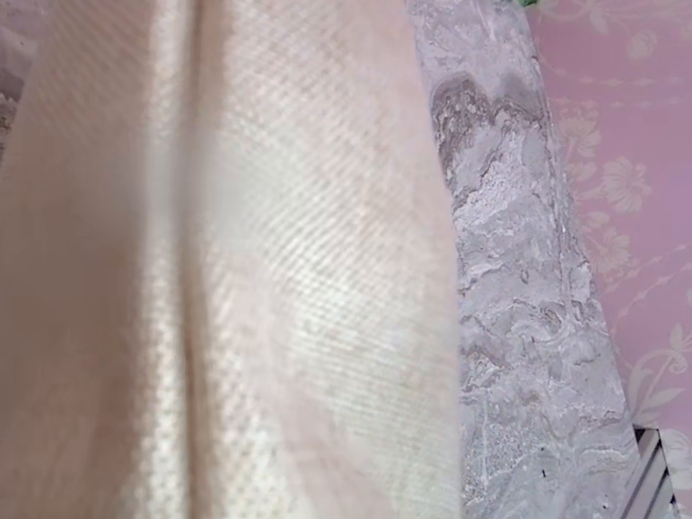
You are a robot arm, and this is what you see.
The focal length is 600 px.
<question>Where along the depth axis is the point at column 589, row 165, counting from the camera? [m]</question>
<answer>0.721</answer>
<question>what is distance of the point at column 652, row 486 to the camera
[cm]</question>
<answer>70.1</answer>
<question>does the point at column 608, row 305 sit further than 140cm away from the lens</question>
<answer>No</answer>
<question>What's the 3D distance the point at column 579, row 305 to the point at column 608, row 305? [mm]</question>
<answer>135</answer>
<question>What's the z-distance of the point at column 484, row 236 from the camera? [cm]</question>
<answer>49.6</answer>
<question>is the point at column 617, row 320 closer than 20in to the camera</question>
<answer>No</answer>
